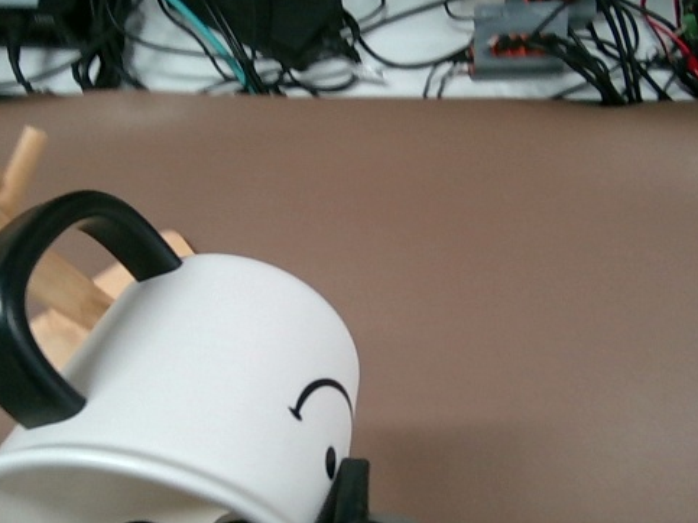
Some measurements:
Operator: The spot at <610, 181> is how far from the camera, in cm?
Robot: around 53.1 centimeters
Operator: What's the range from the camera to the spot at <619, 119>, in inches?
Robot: around 21.9 inches
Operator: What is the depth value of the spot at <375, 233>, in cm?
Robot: around 51.6 centimeters
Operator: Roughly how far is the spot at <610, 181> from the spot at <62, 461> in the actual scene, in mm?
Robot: around 532 millimeters
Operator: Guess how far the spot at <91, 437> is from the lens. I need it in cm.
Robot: around 11.5 centimeters
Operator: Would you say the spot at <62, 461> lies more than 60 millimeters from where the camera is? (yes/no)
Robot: yes
